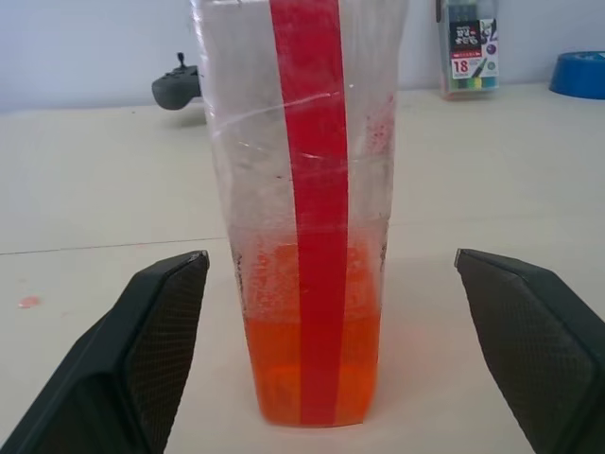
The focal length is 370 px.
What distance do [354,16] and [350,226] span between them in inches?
1.82

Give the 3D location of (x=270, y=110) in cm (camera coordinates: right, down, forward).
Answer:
(-0.7, -2.6, 8.2)

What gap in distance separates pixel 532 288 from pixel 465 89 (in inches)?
19.25

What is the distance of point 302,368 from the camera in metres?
0.116

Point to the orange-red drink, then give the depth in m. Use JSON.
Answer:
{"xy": [275, 370], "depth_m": 0.118}

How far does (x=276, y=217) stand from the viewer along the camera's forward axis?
0.093 meters

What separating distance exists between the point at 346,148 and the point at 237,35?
3.3cm

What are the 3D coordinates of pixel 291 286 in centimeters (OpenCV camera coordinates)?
(-0.3, 1.6, 10.2)

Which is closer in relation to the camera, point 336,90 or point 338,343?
point 336,90

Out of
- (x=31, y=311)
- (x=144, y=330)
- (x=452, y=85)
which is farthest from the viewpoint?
(x=452, y=85)

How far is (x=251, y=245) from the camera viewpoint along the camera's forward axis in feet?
0.322

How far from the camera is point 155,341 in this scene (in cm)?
6.8

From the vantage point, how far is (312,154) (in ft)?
0.281

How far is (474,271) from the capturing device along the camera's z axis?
3.68 inches

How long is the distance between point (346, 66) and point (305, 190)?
2.9cm

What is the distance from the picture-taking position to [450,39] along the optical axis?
18.85 inches

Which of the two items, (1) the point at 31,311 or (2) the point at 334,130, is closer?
(2) the point at 334,130

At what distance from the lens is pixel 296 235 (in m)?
0.095
